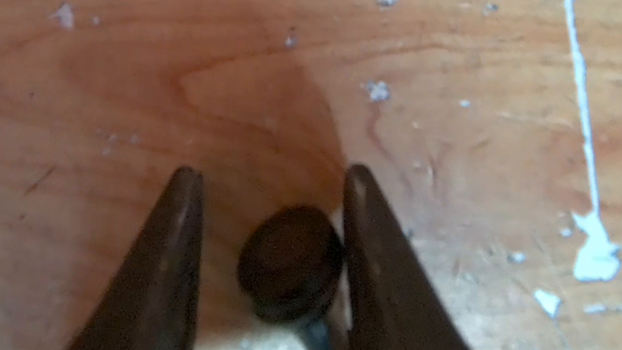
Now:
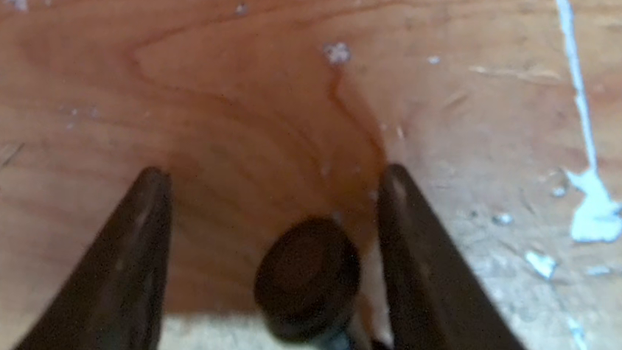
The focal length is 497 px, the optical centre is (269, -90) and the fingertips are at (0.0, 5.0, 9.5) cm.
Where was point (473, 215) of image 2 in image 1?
[490, 253]
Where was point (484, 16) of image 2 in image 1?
[510, 65]
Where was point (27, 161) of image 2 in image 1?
[56, 187]
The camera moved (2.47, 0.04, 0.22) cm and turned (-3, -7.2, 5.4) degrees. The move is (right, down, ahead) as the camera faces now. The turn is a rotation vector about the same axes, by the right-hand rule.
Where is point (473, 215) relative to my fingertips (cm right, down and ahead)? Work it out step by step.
In image 1: (490, 253)
Lens distortion: small
Corrected for the turn = (490, 253) rotated by (3, 7.2, -5.4) degrees = (593, 212)
Shift in x = 593 − 473 = 120 px
Pixels from centre = 593 − 269 = 324 px
Depth = (focal length × move right − pixels from centre × move ahead) / shift = (497 × 2.47 − 324 × 0.22) / 120 = (1227.59 − 71.28) / 120 = 1156.31 / 120 = 9.6 cm
Right of the camera ≈ 4.0 cm
Down from the camera ≈ 5.6 cm
From the fingertips = (right, down, depth) − fingertips = (4.0, 5.6, 9.6) − (0.0, 5.0, 9.5) = (4.0, 0.6, 0.1) cm
If I closed now, would that point be between the fingertips? maybe
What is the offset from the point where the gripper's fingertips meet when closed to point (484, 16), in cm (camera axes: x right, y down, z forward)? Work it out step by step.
In image 1: (510, 65)
Lens distortion: small
Corrected for the turn = (510, 65) rotated by (3, 7.2, -5.4) degrees = (602, 20)
Shift in x = 602 − 484 = 118 px
Pixels from centre = 602 − 269 = 333 px
Depth = (focal length × move right − pixels from centre × move ahead) / shift = (497 × 2.47 − 333 × 0.22) / 118 = (1227.59 − 73.26) / 118 = 1154.33 / 118 = 9.8 cm
Right of the camera = (x − centre x) × depth / focal length = (484 − 269) × 9.8 / 497 = 4.2 cm
Down from the camera = (y − centre y) × depth / focal length = (16 − (-90)) × 9.8 / 497 = 2.1 cm
From the fingertips = (right, down, depth) − fingertips = (4.2, 2.1, 9.8) − (0.0, 5.0, 9.5) = (4.2, -2.9, 0.3) cm
If I closed now, would that point be between the fingertips? no
